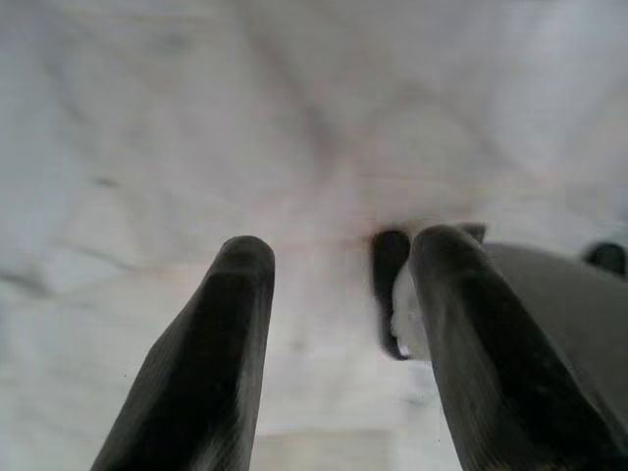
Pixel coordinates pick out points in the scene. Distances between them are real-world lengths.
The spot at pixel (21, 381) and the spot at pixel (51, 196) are 36.1 cm apart.
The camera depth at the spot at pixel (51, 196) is 76.0 cm.
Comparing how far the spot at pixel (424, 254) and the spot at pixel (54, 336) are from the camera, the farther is the spot at pixel (54, 336).
